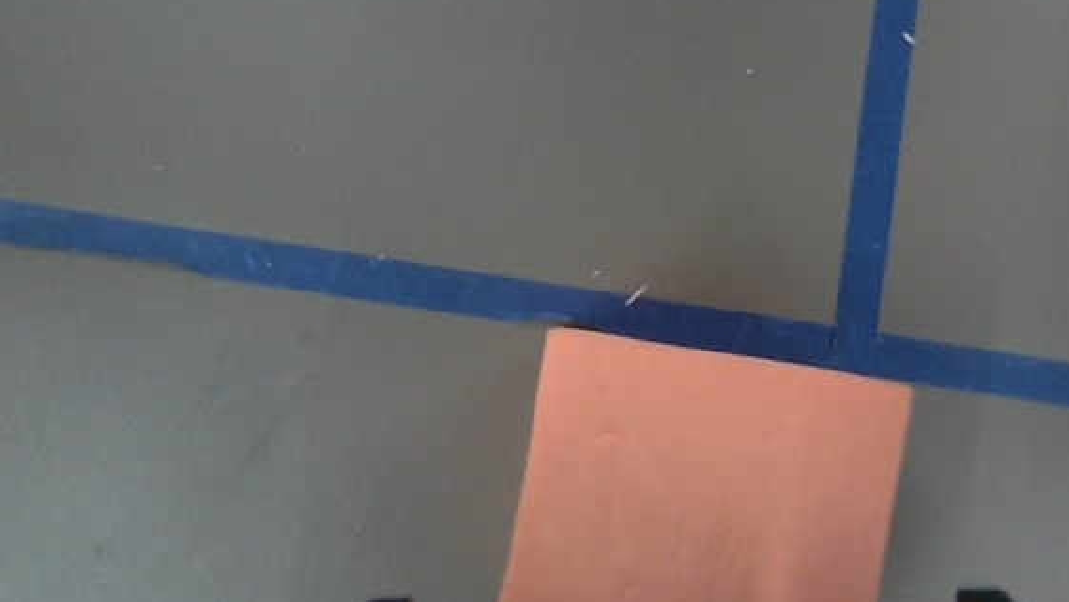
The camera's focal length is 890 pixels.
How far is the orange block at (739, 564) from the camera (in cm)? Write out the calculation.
Actual span ≈ 5.7 cm
Opposite edges: (516, 529), (877, 587)
Apparent span = √((877 − 516)² + (587 − 529)²) = 366 px
Distance = focal length × actual span / apparent span = 890 × 5.7 / 366 = 13.9 cm
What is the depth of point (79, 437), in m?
0.19
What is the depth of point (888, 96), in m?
0.20
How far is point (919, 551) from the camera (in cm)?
19.7
